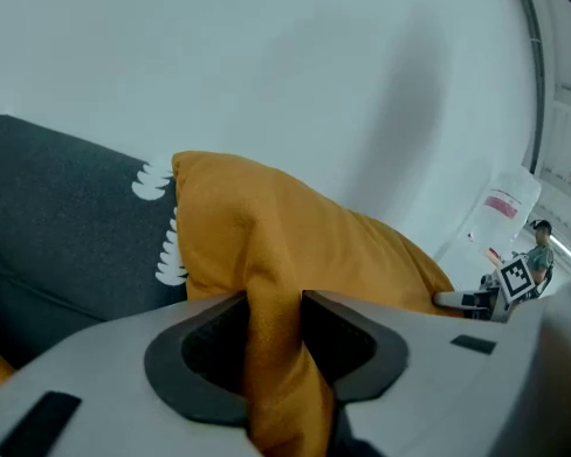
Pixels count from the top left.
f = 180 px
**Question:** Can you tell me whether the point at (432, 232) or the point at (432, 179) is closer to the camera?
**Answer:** point at (432, 179)

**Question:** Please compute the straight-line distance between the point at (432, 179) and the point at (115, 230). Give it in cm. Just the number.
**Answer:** 75.9

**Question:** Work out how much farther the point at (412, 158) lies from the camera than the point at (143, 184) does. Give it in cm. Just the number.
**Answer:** 17.6

